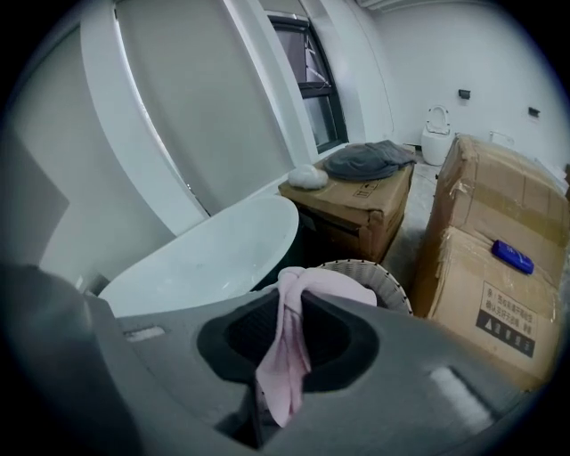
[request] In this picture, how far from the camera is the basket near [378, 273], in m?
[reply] Somewhere near 0.371 m.
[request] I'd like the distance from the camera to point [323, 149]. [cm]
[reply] 140.1 cm from the camera.
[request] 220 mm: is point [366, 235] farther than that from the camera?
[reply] Yes
